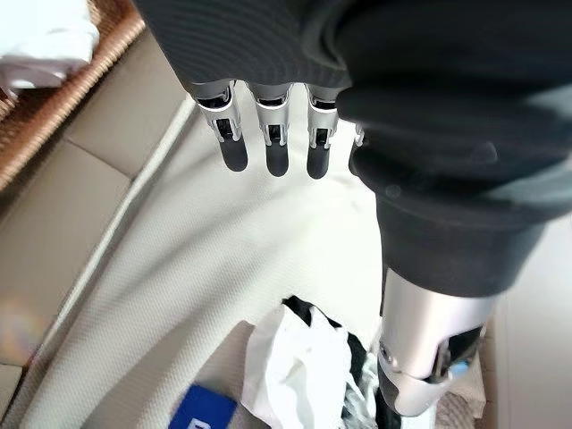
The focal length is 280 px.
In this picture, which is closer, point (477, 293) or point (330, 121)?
point (477, 293)

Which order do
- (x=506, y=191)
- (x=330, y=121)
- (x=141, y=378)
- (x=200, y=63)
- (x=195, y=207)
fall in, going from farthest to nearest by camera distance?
(x=195, y=207)
(x=141, y=378)
(x=330, y=121)
(x=200, y=63)
(x=506, y=191)

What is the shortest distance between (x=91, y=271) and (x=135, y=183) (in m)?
0.11

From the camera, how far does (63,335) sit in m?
0.26

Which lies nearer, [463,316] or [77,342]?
[463,316]

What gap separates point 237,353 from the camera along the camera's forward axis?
0.25m

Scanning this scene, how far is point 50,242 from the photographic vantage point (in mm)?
266

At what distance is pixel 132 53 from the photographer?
350 mm

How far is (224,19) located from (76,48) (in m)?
0.35

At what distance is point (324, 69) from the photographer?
0.07 meters

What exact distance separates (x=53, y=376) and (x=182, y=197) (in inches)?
7.67

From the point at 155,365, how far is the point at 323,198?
0.813 ft

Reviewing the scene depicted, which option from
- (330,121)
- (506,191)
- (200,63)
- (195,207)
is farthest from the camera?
(195,207)

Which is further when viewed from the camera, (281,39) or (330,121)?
(330,121)

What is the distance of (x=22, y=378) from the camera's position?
0.793ft

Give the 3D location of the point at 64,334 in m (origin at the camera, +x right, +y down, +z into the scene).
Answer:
(-0.212, 0.097, 0.257)

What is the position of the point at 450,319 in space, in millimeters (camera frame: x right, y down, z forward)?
(36, 21, 65)

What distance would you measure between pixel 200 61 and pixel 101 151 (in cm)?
30.2

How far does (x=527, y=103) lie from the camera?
0.04 meters

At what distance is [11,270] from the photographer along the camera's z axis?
246 mm

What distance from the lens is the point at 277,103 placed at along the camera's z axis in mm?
129

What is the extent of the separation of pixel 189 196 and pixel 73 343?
17.1 cm

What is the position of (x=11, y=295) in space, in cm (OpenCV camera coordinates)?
(-24.9, 5.7, 24.3)
